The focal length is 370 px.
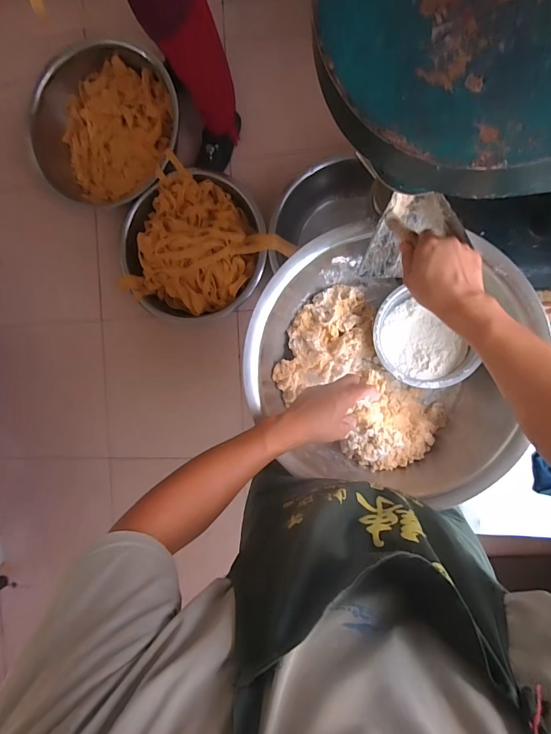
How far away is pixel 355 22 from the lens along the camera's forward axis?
28.2cm

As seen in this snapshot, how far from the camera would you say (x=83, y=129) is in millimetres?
1487

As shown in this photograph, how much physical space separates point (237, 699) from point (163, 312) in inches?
52.52

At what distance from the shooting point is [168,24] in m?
1.05

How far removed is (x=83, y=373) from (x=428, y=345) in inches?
54.50

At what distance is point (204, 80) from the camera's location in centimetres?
122.1

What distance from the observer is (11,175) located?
5.230 ft

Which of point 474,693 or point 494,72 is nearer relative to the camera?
point 474,693

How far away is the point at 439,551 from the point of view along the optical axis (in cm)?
37.4

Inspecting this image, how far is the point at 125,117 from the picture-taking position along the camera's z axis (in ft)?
4.52

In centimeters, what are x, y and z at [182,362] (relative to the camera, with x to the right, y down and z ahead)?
(-36.4, -1.6, 145.9)

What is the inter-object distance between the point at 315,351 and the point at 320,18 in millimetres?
479

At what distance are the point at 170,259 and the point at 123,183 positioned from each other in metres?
0.47

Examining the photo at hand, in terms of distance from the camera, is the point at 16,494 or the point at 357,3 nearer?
the point at 357,3

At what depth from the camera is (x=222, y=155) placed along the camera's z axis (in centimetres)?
143.2

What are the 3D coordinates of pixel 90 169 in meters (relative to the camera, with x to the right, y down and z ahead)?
(-0.735, -0.785, 1.481)

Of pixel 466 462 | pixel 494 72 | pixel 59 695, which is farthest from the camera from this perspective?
pixel 466 462

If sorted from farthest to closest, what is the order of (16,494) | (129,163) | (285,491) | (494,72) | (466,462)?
(16,494) → (129,163) → (466,462) → (285,491) → (494,72)

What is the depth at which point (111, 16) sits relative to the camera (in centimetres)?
150.8

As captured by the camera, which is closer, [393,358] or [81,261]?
[393,358]

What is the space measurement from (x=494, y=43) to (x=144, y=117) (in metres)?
1.46

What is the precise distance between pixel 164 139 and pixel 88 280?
63.3cm

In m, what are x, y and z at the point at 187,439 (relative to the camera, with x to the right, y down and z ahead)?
(-0.350, 0.286, 1.482)
